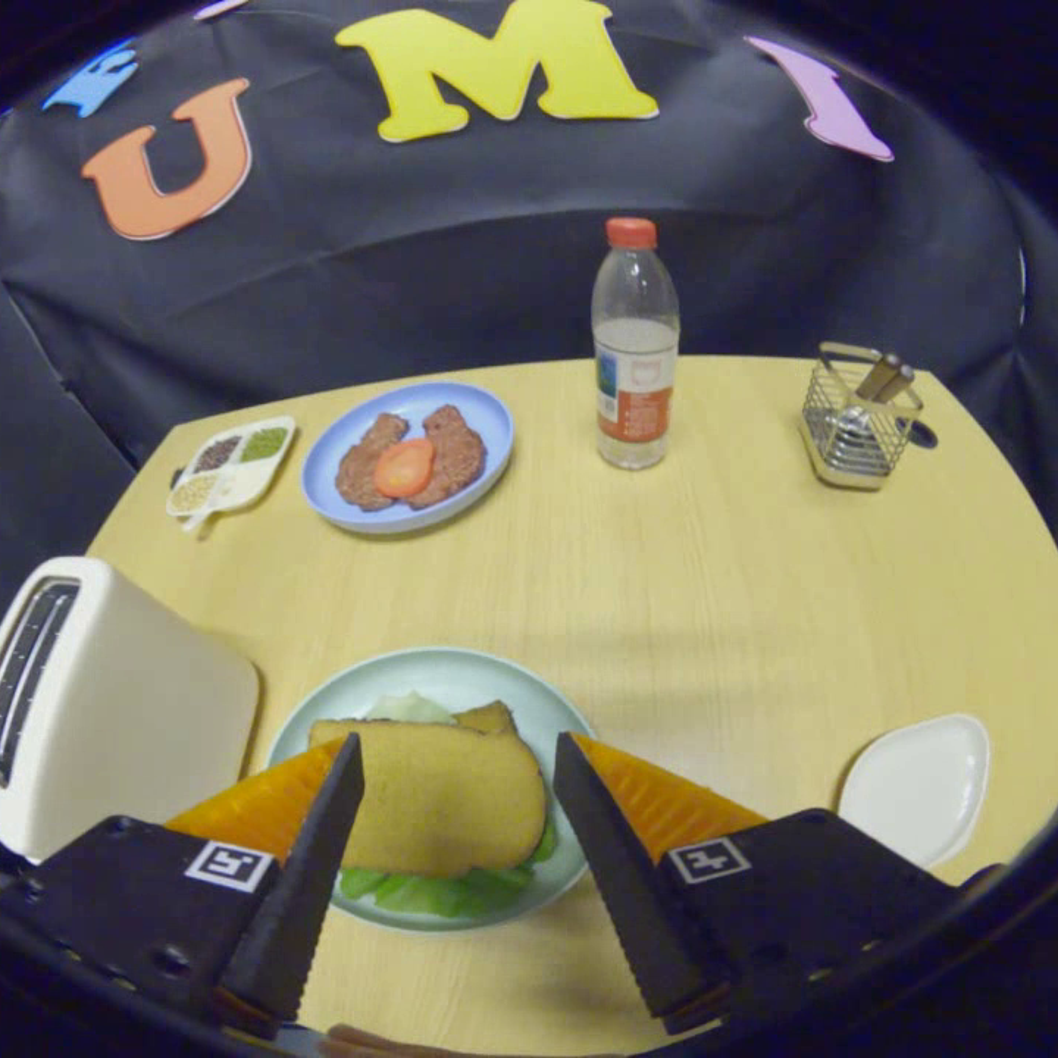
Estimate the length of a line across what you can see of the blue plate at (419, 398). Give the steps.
Real size ≈ 21.3 cm
Opposite edges: (304, 493), (512, 424)
Size in pixels = √((512 − 304)² + (493 − 424)²) = 219 px
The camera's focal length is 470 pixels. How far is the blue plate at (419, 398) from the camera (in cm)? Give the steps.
Depth = focal length × real size / size in pixels = 470 × 21.3 / 219 = 45.7 cm
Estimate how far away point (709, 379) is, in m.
0.461
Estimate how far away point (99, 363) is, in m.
0.638
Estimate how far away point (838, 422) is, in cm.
29.4
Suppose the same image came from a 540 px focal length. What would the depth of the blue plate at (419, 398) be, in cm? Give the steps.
Depth = focal length × real size / size in pixels = 540 × 21.3 / 219 = 52.5 cm
